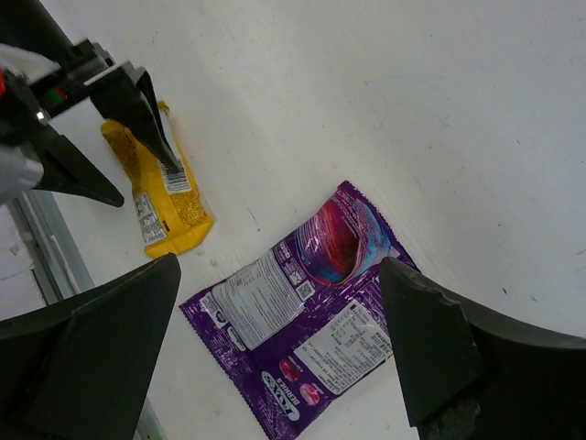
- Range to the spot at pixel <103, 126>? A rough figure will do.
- Estimated at 13 in.
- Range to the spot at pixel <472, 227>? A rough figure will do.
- Estimated at 11 in.
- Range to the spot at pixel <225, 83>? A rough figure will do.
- Estimated at 13 in.
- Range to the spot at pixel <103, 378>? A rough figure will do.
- Estimated at 4 in.
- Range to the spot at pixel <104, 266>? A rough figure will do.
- Estimated at 13 in.
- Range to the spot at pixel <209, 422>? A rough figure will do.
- Estimated at 12 in.
